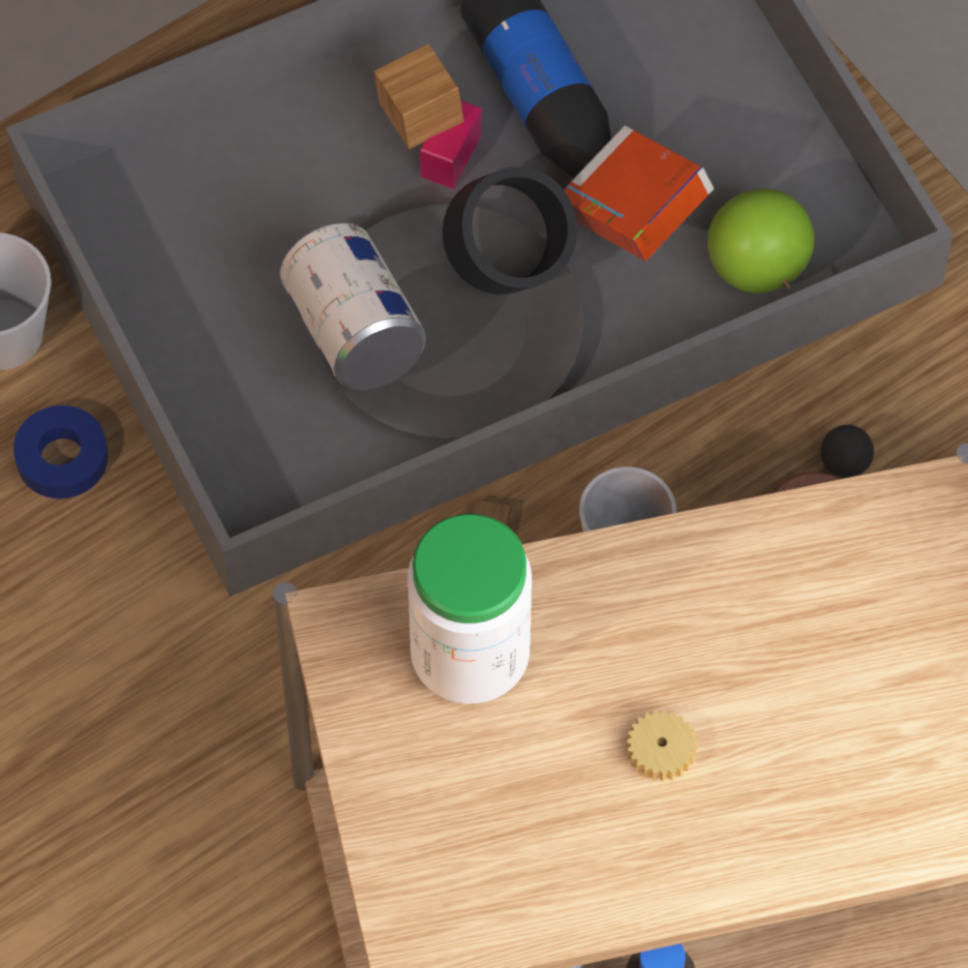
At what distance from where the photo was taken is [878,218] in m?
3.119

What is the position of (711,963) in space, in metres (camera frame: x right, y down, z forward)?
(0.159, 0.336, 2.828)

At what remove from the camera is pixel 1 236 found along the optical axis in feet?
9.929

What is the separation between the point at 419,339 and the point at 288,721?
1.111 feet

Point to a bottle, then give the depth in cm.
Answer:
[540, 79], 310.8 cm

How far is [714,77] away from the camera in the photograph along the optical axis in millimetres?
3178

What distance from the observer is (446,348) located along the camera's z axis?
3.062m

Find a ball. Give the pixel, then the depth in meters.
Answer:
(847, 451), 2.988 meters

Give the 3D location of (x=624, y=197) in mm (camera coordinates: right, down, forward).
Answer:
(106, -215, 3033)

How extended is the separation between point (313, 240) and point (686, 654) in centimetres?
55.4

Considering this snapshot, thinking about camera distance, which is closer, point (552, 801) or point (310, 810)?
point (552, 801)

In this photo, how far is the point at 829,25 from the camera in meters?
4.155

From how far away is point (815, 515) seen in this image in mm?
2656

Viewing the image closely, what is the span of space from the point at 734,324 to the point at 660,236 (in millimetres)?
91

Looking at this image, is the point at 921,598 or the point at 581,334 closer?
the point at 921,598

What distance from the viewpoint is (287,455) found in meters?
3.025

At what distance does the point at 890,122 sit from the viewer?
10.375ft

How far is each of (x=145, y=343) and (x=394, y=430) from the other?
0.669 feet

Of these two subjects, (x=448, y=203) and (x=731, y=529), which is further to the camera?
(x=448, y=203)
